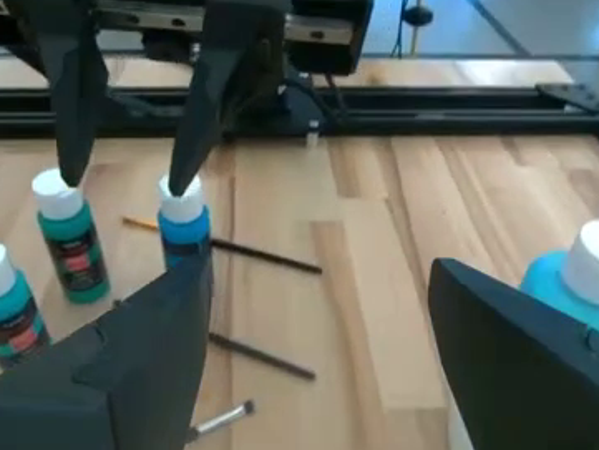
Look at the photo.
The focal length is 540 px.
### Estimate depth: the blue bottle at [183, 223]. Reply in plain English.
The distance between the camera and the blue bottle at [183, 223] comes out to 13.3 in.

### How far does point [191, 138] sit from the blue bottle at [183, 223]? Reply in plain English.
The Euclidean distance from the blue bottle at [183, 223] to point [191, 138] measures 5.6 in.

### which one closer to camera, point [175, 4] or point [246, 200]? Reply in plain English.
Of the two, point [175, 4] and point [246, 200], the one nearest the camera is point [175, 4].

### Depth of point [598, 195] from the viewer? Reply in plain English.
From where the picture was taken, point [598, 195] is about 20.1 in away.

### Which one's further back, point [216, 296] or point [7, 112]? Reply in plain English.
Depth comparison of point [216, 296] and point [7, 112]: the farther is point [7, 112].

